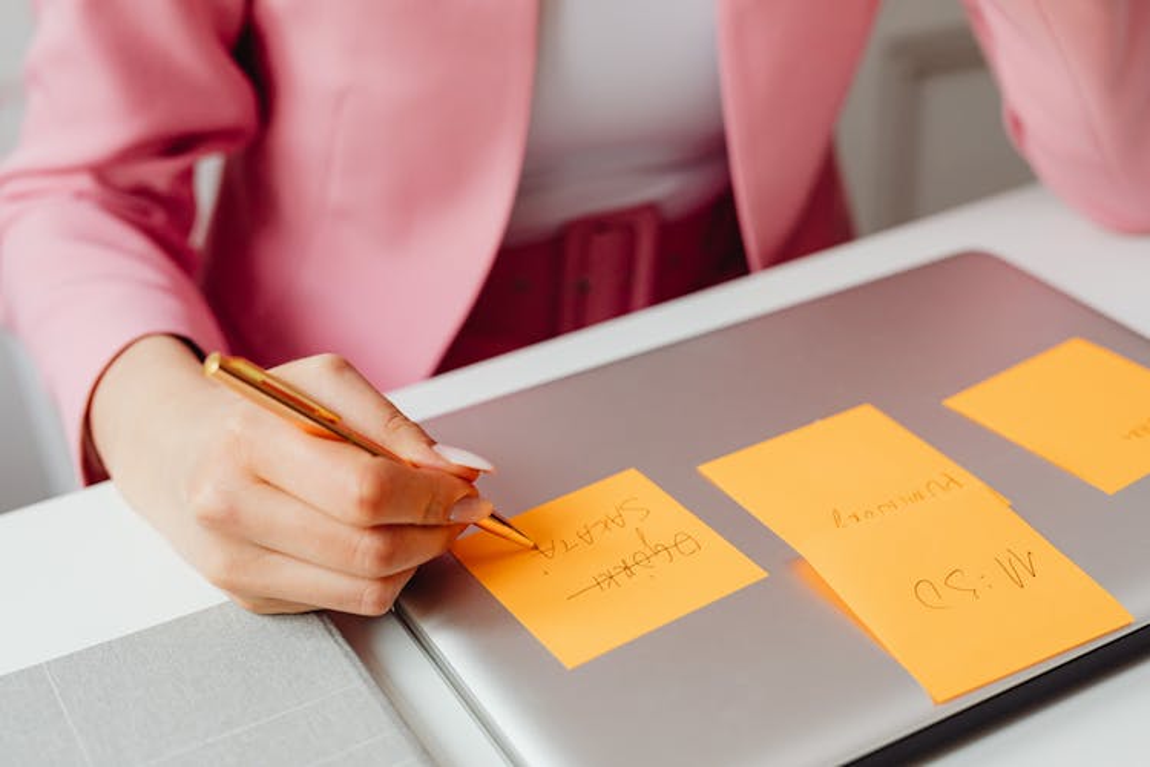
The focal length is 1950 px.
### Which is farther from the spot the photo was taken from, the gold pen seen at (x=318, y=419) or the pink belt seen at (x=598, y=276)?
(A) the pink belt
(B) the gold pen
A

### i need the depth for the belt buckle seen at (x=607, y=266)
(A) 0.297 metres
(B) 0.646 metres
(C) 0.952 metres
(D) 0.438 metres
C

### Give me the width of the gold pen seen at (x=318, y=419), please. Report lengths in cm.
0.8 centimetres

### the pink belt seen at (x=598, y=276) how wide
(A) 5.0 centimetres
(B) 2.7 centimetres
A

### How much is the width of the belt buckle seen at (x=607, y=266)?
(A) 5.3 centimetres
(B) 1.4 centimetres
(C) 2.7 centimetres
A

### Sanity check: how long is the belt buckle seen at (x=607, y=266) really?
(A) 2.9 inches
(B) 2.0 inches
A

